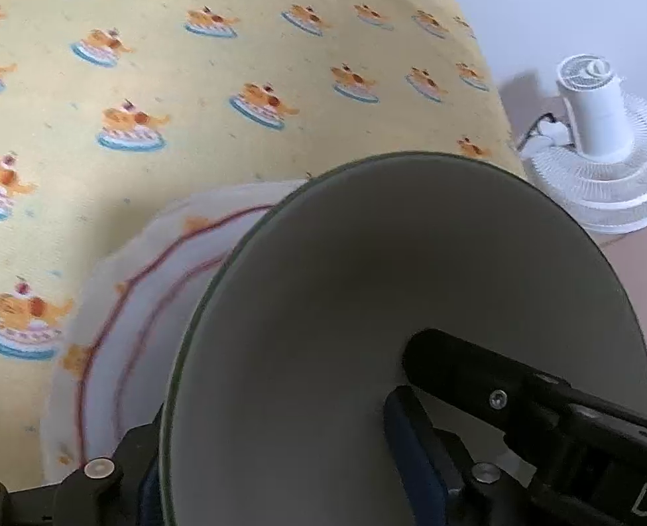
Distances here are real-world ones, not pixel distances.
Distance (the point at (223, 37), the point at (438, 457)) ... 28 cm
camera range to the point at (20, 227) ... 16 cm
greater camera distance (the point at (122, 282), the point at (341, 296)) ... the point at (122, 282)
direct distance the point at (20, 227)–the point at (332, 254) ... 16 cm
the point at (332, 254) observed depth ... 9 cm
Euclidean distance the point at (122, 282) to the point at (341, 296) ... 8 cm
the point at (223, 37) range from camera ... 25 cm
